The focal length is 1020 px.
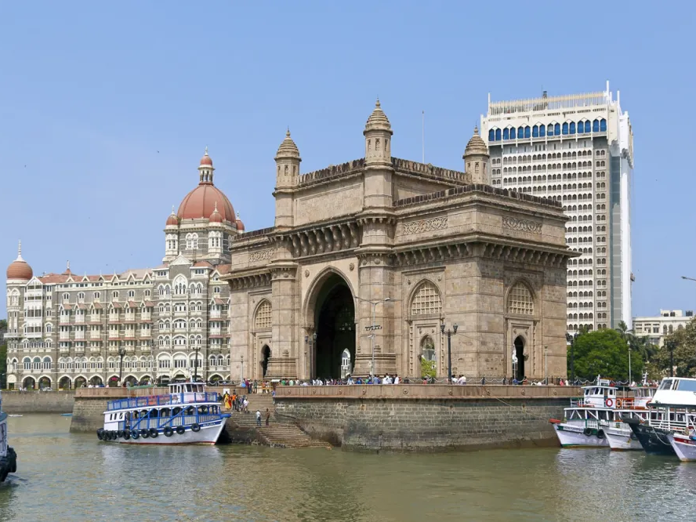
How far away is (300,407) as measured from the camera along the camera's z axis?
57.5m

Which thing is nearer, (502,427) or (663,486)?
(663,486)

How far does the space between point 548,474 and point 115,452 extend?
24.2 meters

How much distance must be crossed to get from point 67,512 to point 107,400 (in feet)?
122

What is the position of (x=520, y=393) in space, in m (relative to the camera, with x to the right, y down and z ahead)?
(9.13, 7.01, 54.13)

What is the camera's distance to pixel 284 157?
7028 centimetres

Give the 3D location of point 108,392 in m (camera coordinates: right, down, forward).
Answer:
(-16.82, 9.22, 71.45)

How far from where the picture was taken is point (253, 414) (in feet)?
195

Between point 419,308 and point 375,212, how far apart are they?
640 centimetres

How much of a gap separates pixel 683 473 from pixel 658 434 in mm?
6441

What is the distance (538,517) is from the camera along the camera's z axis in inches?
1324

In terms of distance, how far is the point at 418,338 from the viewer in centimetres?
6106

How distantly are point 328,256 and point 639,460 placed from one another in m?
25.2

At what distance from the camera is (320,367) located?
75.3 m

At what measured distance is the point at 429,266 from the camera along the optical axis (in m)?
60.1

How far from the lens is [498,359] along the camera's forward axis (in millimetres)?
57935

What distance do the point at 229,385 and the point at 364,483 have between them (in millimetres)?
30087

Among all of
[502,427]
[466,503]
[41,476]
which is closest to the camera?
[466,503]

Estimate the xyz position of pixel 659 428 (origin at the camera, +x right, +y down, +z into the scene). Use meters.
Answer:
(15.38, 8.26, 50.39)

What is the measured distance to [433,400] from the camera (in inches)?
1997

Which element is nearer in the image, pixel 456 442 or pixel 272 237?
pixel 456 442

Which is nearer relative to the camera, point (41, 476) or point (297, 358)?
point (41, 476)

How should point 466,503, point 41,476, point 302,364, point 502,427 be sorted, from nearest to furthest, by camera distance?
point 466,503 → point 41,476 → point 502,427 → point 302,364
